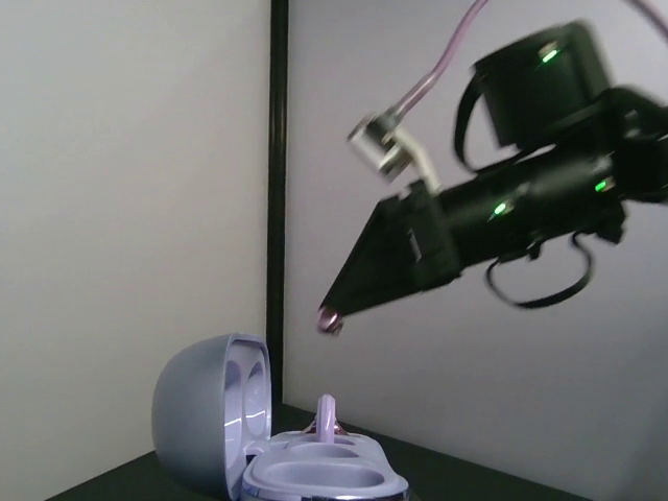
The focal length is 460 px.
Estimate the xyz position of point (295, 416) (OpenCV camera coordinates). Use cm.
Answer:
(-8.0, 34.8, 94.4)

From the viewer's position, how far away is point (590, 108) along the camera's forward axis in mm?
270

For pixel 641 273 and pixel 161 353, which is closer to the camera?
pixel 641 273

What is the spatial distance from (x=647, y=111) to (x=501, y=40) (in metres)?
0.552

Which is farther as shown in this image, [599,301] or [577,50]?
[599,301]

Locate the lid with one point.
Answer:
[207,423]

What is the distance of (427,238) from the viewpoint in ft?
0.900

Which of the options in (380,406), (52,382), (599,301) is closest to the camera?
(52,382)

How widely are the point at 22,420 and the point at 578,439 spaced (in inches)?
32.81

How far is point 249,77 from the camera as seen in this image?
946mm

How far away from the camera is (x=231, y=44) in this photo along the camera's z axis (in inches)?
35.11

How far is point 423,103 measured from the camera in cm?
83.3

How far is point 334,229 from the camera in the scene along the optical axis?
3.153 ft

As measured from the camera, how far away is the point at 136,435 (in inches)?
30.40

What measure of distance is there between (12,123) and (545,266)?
805mm

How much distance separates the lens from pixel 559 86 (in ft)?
0.870

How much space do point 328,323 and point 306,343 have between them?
72.8 cm

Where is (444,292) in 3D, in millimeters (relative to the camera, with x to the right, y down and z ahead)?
(201, 78, 837)
